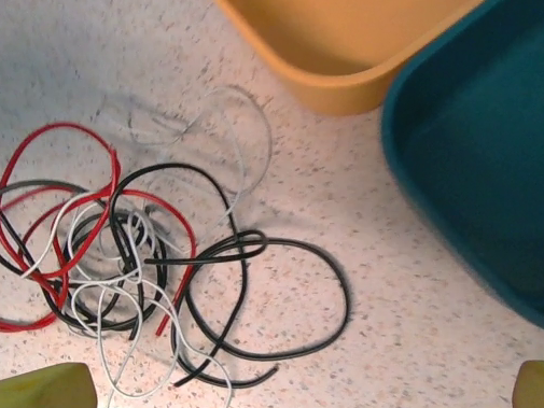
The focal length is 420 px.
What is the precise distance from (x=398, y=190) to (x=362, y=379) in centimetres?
11.8

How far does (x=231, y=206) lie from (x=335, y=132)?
0.278 ft

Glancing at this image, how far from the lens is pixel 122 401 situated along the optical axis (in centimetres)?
26.4

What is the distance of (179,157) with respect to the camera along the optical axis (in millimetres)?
300

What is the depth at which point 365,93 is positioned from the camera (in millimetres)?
232

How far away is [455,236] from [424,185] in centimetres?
7.5

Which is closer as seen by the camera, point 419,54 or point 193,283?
point 419,54

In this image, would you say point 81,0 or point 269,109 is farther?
point 81,0

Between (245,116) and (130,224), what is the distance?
0.105m

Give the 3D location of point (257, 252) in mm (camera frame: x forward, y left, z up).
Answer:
(264, 8, -30)

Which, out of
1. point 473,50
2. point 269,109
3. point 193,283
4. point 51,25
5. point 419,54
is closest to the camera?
point 419,54

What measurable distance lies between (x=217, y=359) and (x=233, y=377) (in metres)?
0.015

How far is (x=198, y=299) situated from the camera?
0.890 ft

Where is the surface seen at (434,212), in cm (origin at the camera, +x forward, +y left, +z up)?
(19.3, -7.6, -0.4)

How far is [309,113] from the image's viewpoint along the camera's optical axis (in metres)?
0.289

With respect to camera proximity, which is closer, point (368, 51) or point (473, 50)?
point (473, 50)

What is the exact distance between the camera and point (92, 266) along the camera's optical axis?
0.292m

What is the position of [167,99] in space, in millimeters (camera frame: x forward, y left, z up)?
(313, 75, 75)

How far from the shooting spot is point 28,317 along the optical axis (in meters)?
0.291

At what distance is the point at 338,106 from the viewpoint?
254 mm

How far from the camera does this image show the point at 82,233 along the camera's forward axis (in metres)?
0.301

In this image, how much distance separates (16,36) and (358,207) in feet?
1.003

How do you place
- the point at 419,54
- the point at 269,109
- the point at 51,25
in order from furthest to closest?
the point at 51,25, the point at 269,109, the point at 419,54
